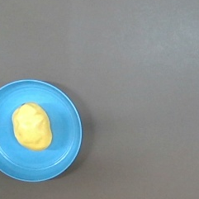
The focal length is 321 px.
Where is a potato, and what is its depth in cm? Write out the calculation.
Position in the image: (31, 126)
Edge pixels: (27, 103), (36, 150)
Apparent size = √((36 − 27)² + (150 − 103)²) = 48 px
Physical size ≈ 8.7 cm
Distance = focal length × physical size / apparent size = 321 × 8.7 / 48 = 58.2 cm
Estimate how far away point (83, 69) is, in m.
0.61
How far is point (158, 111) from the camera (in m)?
0.62
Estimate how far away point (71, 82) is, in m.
0.61
